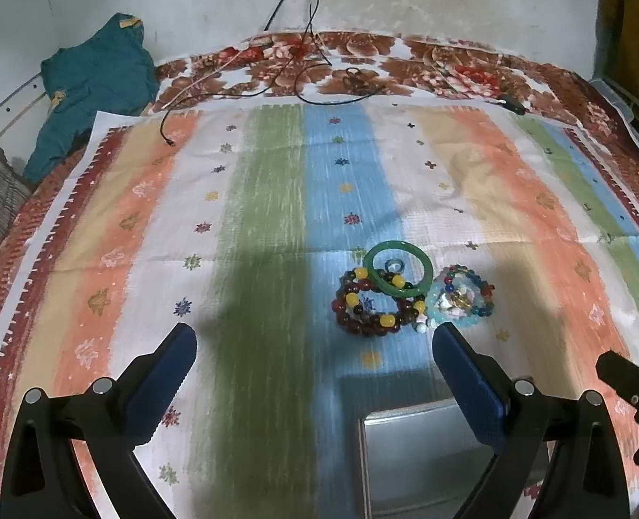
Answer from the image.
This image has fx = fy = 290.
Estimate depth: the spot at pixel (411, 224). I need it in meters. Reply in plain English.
Seen from the camera, the spot at pixel (411, 224) lies at a depth of 0.338 m.
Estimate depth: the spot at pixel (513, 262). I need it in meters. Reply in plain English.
Seen from the camera, the spot at pixel (513, 262) lies at a depth of 0.302 m.
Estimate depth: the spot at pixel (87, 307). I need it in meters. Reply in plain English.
Seen from the camera, the spot at pixel (87, 307) lies at a depth of 0.275 m.
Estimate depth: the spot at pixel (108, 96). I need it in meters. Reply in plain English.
Seen from the camera, the spot at pixel (108, 96) lies at a depth of 0.505 m.
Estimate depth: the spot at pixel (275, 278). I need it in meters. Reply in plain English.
Seen from the camera, the spot at pixel (275, 278) lies at a depth of 0.304 m.
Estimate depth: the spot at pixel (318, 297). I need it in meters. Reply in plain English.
Seen from the camera, the spot at pixel (318, 297) lies at a depth of 0.291 m.
